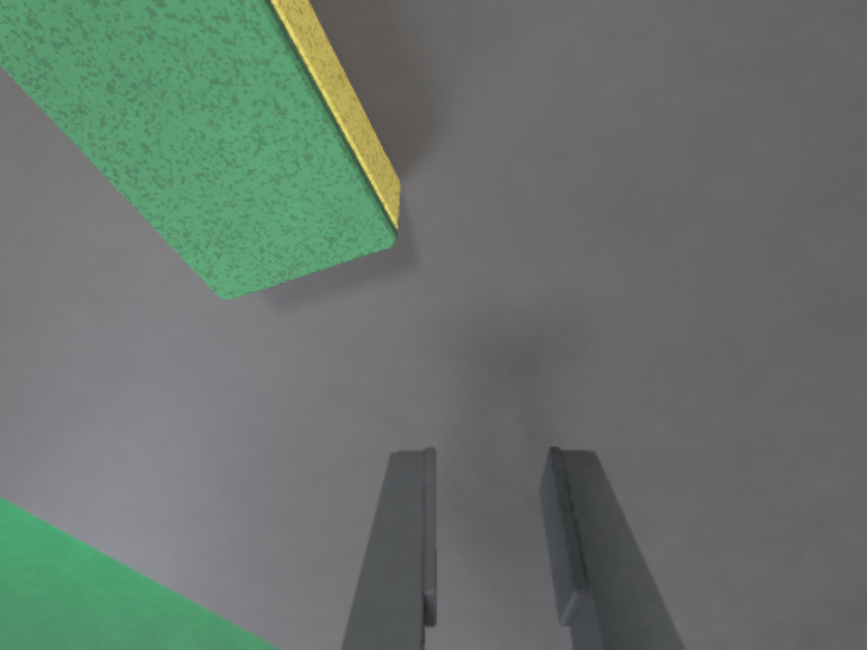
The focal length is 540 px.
Work out how far the sponge near (214,127) is from the camera's viewpoint. Answer: About 138 mm.
how far r the fingers from the spot at pixel (849,180) Answer: 176 mm, roughly.
Suppose you drive the end effector forward by 48 mm. Would you still come up short of the spot at pixel (681,305)? Answer yes or no. Answer: yes
Does reaching the sponge near (214,127) mean moving the hand left or right? Answer: From what I can see, left.
gap between jaw tips and the spot at pixel (791,544)? Answer: 434 mm.
